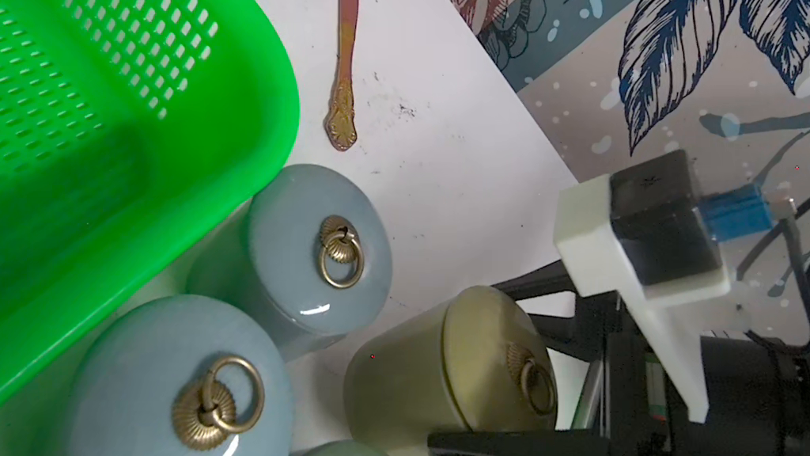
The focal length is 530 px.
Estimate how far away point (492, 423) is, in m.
0.239
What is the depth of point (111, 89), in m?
0.296
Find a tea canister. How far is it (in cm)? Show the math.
Location: (401, 389)
Endpoints: (345, 419), (545, 345)
Size in the image = sqrt((545 - 345)^2 + (419 - 345)^2) = 213 px
True size: about 11.2 cm
Depth = focal length * true size / size in the image = 530 * 11.2 / 213 = 27.9 cm
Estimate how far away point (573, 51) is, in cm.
63.3
